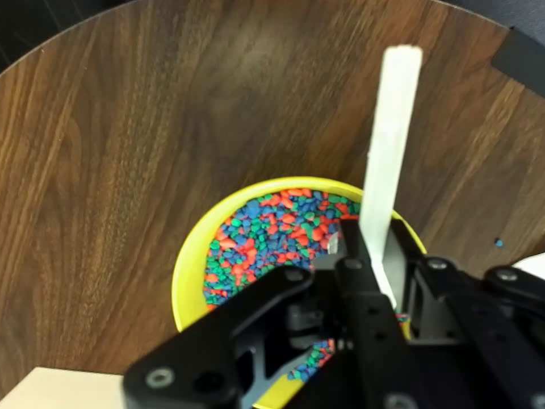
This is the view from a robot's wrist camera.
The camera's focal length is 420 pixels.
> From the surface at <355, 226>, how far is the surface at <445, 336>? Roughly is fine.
Approximately 64 millimeters
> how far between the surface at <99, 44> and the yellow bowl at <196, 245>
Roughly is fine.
Approximately 166 millimeters
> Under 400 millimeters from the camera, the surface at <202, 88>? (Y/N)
Y
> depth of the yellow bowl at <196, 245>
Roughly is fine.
Approximately 281 millimeters
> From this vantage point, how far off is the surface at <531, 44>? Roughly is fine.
Approximately 278 millimeters
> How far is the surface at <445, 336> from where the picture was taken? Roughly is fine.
Approximately 101 millimeters
